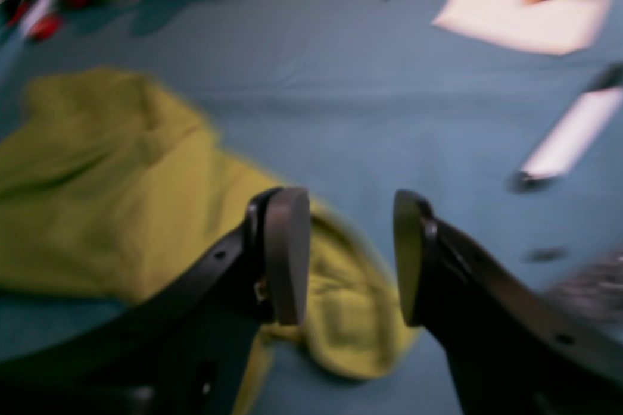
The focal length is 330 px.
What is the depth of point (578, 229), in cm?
24.7
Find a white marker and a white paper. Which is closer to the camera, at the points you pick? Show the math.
White marker: pixel (579, 127), depth ≈ 26.7 cm
White paper: pixel (551, 27), depth ≈ 29.9 cm
Depths: 26.7 < 29.9
Closer: white marker
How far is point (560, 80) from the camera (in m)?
0.283
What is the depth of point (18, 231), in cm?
31.5
